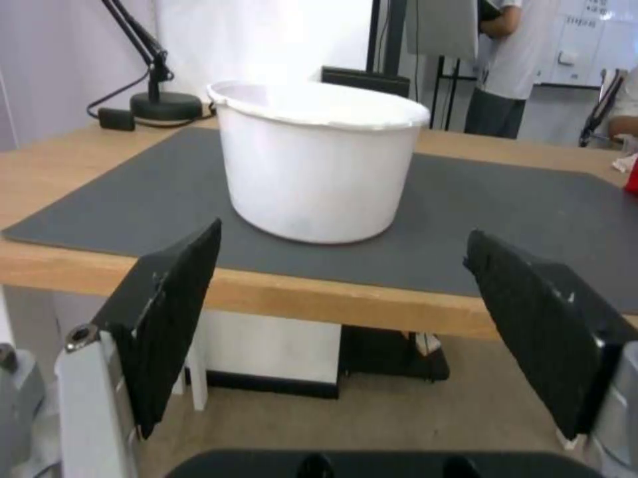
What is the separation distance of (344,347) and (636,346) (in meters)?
1.256

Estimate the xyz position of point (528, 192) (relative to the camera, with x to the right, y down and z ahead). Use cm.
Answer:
(33.0, -5.4, 50.2)

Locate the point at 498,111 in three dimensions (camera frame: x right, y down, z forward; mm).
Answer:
(1150, -607, 2044)

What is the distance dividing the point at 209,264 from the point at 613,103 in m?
2.543

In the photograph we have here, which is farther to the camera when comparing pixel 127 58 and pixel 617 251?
pixel 127 58

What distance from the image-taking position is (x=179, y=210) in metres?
0.348

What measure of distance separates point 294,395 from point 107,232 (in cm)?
98.3

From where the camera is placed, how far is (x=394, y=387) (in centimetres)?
124.1

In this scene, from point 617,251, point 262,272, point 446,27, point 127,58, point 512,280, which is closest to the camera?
point 512,280

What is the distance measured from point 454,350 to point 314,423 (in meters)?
0.710

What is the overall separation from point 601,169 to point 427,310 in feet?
2.191

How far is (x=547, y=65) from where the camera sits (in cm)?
268.4

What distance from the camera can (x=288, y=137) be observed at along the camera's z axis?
0.873 feet

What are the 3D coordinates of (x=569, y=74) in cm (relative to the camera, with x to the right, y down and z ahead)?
(212.2, -104.1, 269.6)

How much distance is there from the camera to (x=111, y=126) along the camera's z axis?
0.574m

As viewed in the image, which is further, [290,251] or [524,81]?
[524,81]

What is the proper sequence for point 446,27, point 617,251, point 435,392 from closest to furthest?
point 617,251
point 435,392
point 446,27

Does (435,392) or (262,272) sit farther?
(435,392)

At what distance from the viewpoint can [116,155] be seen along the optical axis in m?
0.468

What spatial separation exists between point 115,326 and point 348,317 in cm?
21.7

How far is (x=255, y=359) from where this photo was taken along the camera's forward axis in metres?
1.148

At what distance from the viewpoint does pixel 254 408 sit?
44.11 inches

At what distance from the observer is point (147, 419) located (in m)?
0.081
